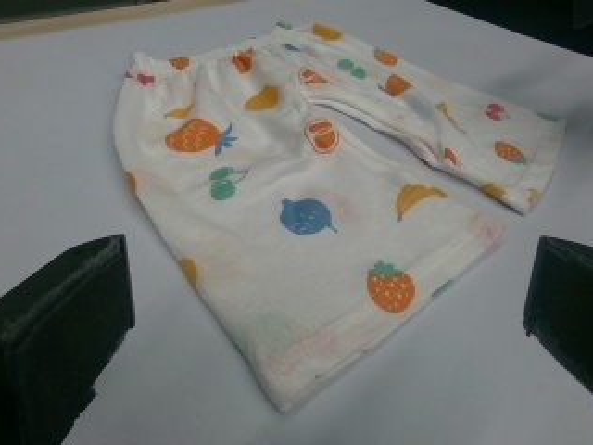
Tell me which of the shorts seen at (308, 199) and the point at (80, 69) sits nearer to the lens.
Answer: shorts seen at (308, 199)
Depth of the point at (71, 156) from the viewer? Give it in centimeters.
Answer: 23.6
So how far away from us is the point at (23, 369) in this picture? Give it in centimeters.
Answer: 5.5
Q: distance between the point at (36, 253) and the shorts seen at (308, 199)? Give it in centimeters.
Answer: 13.9
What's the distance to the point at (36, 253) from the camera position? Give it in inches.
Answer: 7.3
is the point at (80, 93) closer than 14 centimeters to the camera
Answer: No
